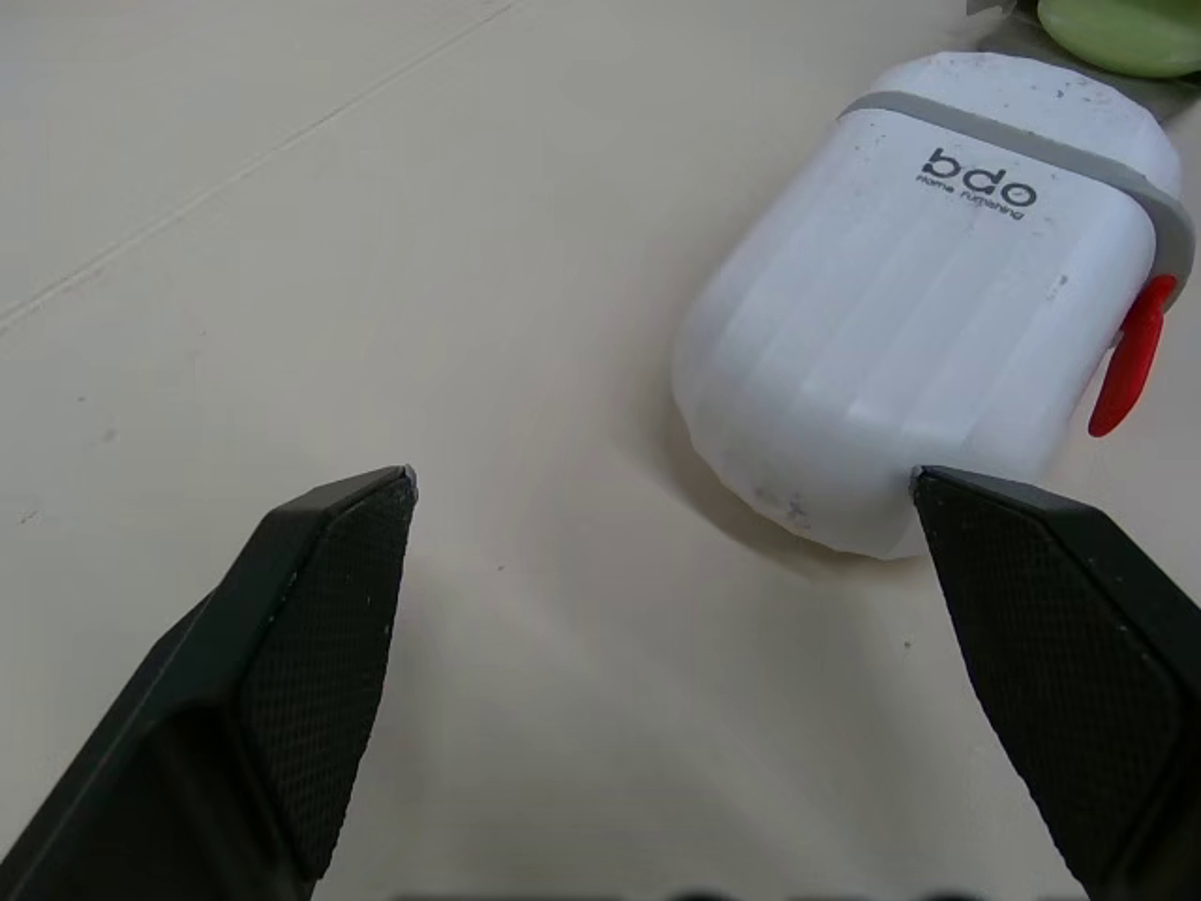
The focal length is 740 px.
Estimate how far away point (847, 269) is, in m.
0.122
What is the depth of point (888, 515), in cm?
11.2
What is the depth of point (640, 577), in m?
0.129
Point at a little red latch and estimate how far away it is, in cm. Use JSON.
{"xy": [1128, 355], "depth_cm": 12.9}
